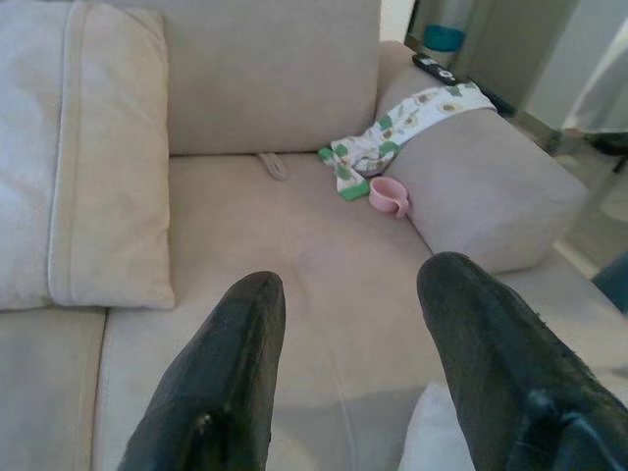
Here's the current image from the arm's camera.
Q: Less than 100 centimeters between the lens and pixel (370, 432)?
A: yes
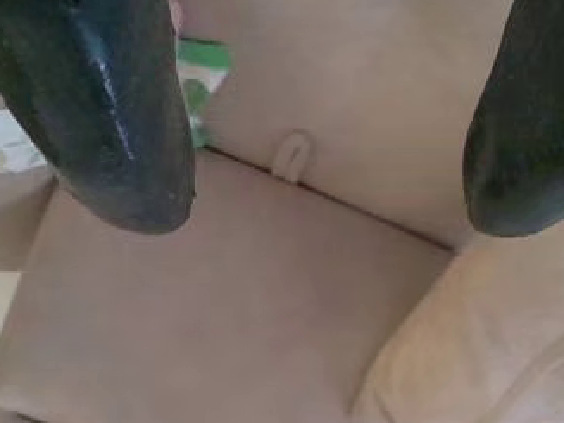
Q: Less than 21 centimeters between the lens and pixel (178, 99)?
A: yes
